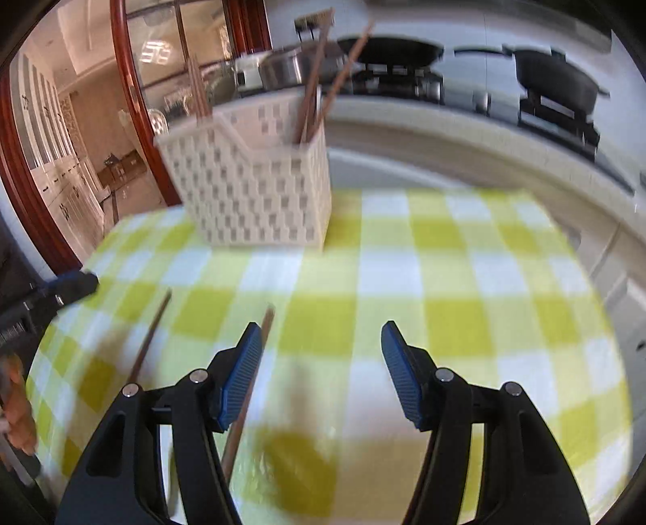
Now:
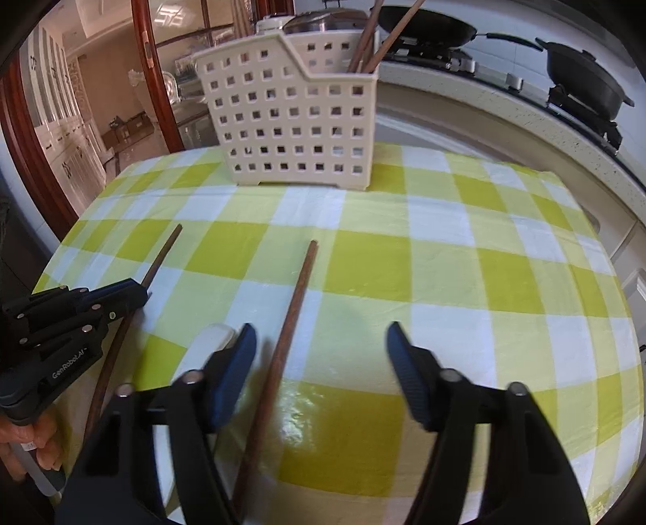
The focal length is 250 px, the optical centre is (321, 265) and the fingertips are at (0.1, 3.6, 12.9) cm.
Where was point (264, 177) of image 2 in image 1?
[232, 243]
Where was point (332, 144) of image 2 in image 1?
[283, 213]
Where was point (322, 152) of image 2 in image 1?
[276, 220]
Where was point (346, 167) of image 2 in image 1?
[299, 231]
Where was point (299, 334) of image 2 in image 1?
[259, 389]
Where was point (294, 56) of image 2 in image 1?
[236, 139]
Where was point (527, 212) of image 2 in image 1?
[489, 246]
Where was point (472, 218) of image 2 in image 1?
[424, 264]
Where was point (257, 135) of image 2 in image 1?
[219, 208]
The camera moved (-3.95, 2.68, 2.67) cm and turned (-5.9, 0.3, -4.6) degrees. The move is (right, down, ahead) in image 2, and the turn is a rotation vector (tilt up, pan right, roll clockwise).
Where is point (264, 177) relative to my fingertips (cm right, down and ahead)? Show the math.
Match in image 1: (232, 243)
Lens distortion: small
Without the rotation = (232, 243) rotated by (5.9, -0.3, 4.6) degrees = (232, 209)
Shift in x = 232 - 264 = -32 px
Pixels from centre = 232 - 321 = -89 px
Depth = (focal length * move right - pixels from centre * move ahead) / shift = (250 * (-3.95) - (-89) * 2.67) / (-32) = (-987.5 - (-237.63)) / (-32) = -749.87 / (-32) = 23.4 cm
Right of the camera: about -5.8 cm
Down from the camera: about -8.8 cm
From the fingertips = (right, down, depth) - fingertips = (-5.8, -8.8, 23.4) - (0.1, 3.6, 12.9) = (-5.9, -12.4, 10.5) cm
Is that point where the fingertips would close? no
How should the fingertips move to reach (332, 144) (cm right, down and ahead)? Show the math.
Match in image 1: (283, 213)
Lens distortion: small
Without the rotation = (283, 213) rotated by (5.9, -0.3, 4.6) degrees = (286, 182)
Shift in x = 286 - 332 = -46 px
Pixels from centre = 286 - 321 = -35 px
Depth = (focal length * move right - pixels from centre * move ahead) / shift = (250 * (-3.95) - (-35) * 2.67) / (-46) = (-987.5 - (-93.45)) / (-46) = -894.05 / (-46) = 19.4 cm
Right of the camera: about 0.9 cm
Down from the camera: about -10.3 cm
From the fingertips = (right, down, depth) - fingertips = (0.9, -10.3, 19.4) - (0.1, 3.6, 12.9) = (0.8, -13.9, 6.5) cm
Is that point where the fingertips would close? no
